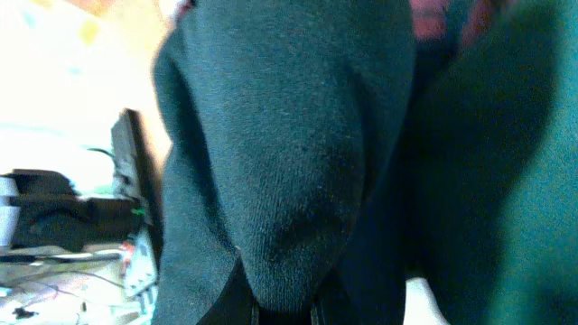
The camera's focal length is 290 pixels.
what is distance of the point at (73, 199) to the camera
[a] 24.4 cm [b] 36.6 cm
[b]
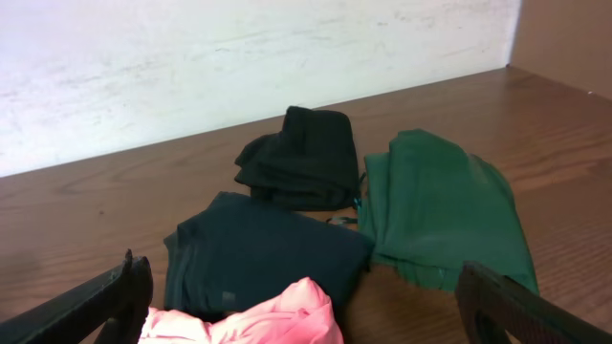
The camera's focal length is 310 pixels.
what is distance of the point at (46, 60) to the camera
[a] 33.8 cm [b] 51.3 cm [c] 22.3 cm
[b]
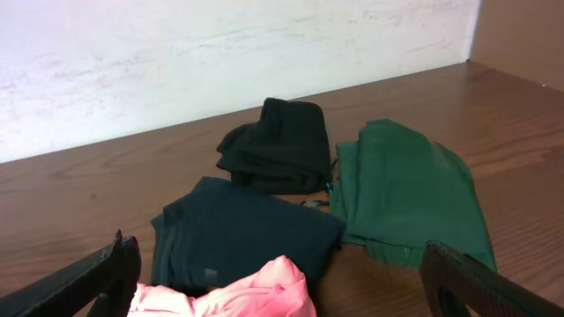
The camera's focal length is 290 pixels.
what is distance of the point at (367, 98) to the camera
[a] 28.4 cm [b] 56.5 cm
[b]
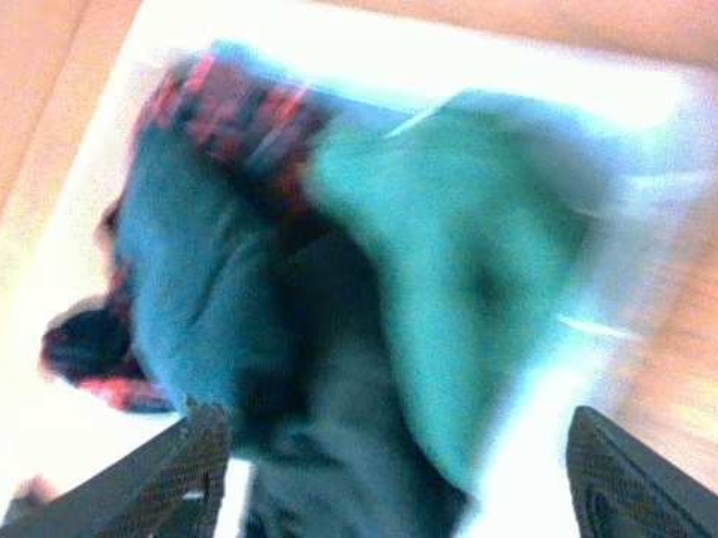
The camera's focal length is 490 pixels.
what is distance of the point at (181, 76) to the camera
[a] 18.5 cm [b] 39.5 cm
[b]
